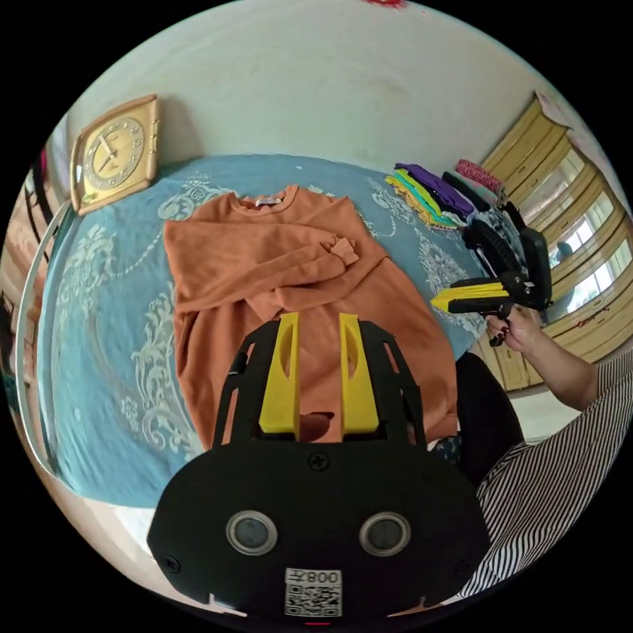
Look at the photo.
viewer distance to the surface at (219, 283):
314 mm
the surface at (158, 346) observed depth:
244 mm
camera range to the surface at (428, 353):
386 mm
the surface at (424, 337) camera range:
403 mm
